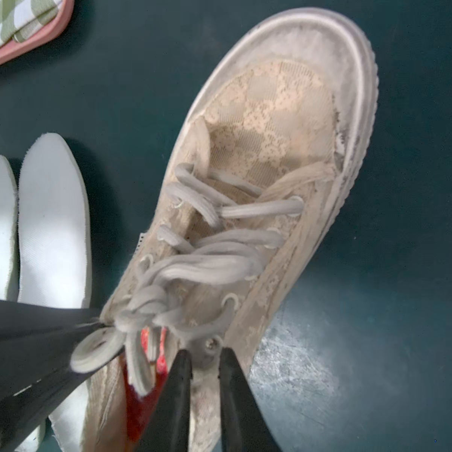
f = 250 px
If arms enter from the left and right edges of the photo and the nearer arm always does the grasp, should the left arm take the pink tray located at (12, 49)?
yes

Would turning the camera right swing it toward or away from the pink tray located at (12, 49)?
away from

